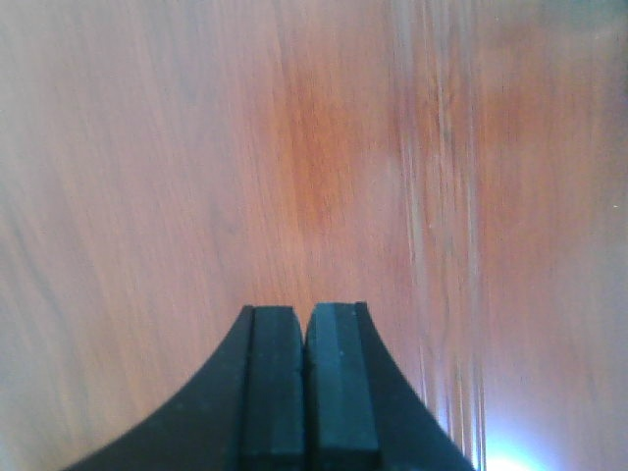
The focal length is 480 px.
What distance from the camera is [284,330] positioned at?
0.298 feet

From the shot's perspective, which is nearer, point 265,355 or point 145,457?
point 145,457

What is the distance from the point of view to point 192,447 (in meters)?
0.061

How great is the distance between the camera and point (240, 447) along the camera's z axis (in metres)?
0.064

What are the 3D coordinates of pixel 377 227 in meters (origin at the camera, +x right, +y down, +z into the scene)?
(0.049, 0.010, 0.321)

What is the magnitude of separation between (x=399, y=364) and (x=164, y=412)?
29.3 centimetres

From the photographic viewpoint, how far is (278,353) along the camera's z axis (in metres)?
0.085

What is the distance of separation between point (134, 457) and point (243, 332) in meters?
0.033

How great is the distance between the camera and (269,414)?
0.071 meters

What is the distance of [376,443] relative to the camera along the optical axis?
0.064m

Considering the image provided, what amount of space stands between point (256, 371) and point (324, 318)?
0.018 metres

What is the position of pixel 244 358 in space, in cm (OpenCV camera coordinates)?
(-1.0, 2.5, 8.4)

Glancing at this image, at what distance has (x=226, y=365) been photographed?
0.268 ft

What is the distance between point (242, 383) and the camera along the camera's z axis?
7.7cm

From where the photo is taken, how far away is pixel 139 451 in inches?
2.43

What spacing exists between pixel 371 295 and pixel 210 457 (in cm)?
28.9

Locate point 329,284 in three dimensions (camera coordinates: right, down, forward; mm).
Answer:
(18, 49, 333)

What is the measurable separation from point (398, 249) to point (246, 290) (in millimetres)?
109
